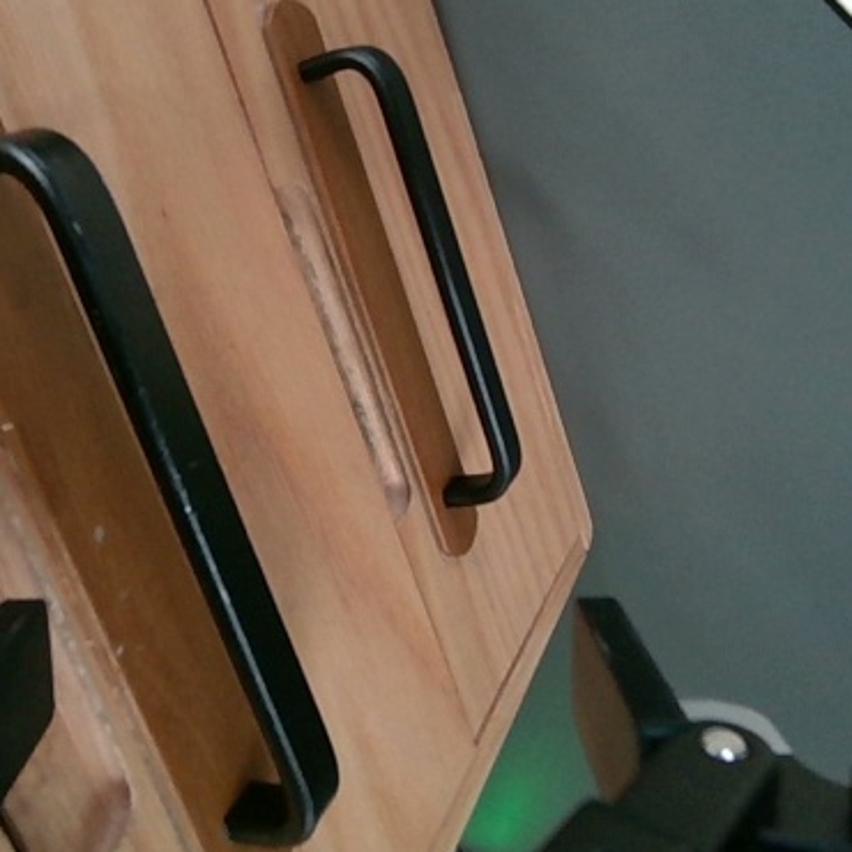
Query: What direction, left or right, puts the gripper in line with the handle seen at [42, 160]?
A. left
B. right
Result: A.
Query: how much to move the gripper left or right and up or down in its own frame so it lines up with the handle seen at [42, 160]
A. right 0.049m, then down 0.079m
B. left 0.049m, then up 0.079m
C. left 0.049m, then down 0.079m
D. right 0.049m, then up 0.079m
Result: B.
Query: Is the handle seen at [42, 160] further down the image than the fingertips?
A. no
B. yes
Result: A.
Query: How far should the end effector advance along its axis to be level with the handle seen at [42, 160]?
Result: 0.018m
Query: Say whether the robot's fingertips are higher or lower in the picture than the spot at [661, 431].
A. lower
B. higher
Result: A.
